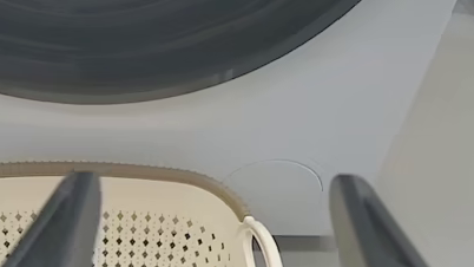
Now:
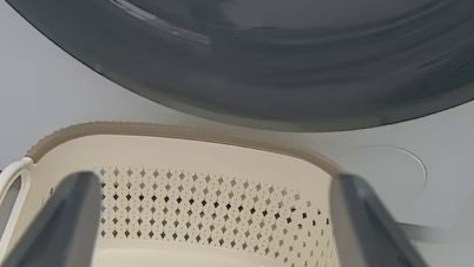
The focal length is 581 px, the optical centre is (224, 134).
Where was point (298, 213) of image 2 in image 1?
[193, 240]
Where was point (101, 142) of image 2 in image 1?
out of view
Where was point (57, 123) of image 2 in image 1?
out of view
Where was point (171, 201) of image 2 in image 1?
hidden
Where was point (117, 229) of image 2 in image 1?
out of view
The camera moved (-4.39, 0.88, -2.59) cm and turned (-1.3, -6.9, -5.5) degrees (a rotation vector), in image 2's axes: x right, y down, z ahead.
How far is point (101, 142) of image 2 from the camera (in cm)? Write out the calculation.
Same point in image 1: out of view, so can't triangulate
Depth by eye ≈ 51.0 cm
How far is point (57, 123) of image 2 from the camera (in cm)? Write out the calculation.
Same point in image 1: out of view, so can't triangulate
Depth by eye ≈ 54.7 cm
